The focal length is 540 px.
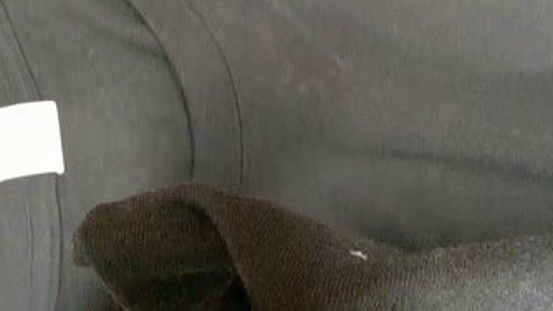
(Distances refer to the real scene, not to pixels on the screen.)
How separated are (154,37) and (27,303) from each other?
0.377ft

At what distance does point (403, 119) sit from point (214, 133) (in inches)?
2.96

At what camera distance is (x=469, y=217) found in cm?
21.3

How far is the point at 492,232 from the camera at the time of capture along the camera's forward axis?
21.3cm

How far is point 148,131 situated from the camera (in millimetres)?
214

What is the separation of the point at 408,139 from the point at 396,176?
0.01 meters

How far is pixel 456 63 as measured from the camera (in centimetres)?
21.5

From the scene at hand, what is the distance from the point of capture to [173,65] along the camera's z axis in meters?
0.21

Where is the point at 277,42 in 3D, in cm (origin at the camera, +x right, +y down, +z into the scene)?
(0.0, -4.6, 21.5)

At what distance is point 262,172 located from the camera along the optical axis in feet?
0.70

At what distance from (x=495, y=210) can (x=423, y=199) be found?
0.03 metres

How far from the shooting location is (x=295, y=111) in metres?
0.21

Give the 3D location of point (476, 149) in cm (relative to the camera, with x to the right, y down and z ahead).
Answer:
(7.9, -0.2, 21.3)

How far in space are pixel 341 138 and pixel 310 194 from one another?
0.03 metres

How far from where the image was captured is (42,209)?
214mm

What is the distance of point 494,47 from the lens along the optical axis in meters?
0.22

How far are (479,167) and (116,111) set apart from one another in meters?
0.15

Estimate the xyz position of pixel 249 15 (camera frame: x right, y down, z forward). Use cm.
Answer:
(-1.1, -5.7, 21.5)
